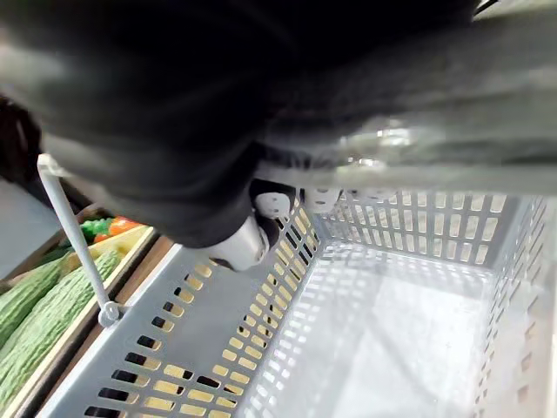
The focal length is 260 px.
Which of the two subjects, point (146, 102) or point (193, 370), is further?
point (193, 370)

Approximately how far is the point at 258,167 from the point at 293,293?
263 millimetres

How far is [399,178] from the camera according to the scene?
0.185 ft

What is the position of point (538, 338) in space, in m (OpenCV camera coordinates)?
(0.096, 0.043, 0.093)

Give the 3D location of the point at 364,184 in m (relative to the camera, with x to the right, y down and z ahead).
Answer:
(0.022, -0.008, 0.062)

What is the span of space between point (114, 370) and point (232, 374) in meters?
0.129

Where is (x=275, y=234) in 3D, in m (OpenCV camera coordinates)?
(0.002, 0.007, 0.119)

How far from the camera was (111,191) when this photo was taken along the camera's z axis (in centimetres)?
6.4

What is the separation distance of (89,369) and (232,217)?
0.142m

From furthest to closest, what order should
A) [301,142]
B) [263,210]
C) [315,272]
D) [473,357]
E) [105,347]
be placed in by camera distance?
[315,272] > [473,357] > [105,347] > [263,210] > [301,142]

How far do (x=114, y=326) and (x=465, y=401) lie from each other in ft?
0.884

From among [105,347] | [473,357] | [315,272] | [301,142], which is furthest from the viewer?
[315,272]

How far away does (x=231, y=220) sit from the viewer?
0.077 meters

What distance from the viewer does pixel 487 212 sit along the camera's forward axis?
22.4 cm

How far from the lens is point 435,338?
250 mm

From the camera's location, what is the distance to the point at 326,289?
0.319 m

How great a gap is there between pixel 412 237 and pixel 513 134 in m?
0.275

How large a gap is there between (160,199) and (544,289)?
0.480 ft

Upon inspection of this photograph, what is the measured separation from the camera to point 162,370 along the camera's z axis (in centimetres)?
18.2

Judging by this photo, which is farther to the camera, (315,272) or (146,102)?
(315,272)

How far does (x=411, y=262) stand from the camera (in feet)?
1.003

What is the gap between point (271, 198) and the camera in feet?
0.308

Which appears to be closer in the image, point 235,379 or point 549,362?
point 549,362
